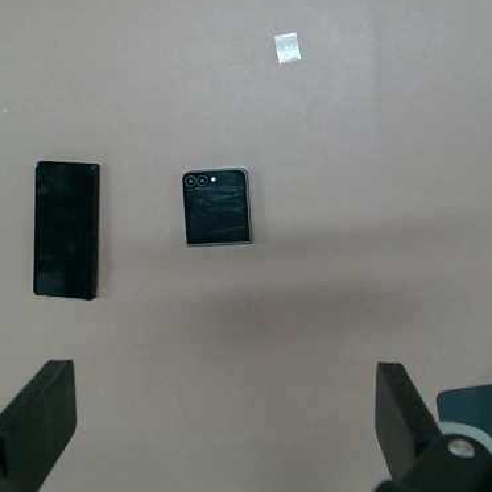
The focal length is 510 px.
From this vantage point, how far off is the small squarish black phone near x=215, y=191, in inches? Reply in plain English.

Approximately 22.4 inches.

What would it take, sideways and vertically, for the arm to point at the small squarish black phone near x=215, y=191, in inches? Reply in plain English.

1.5 inches to the left and 0.6 inches up.

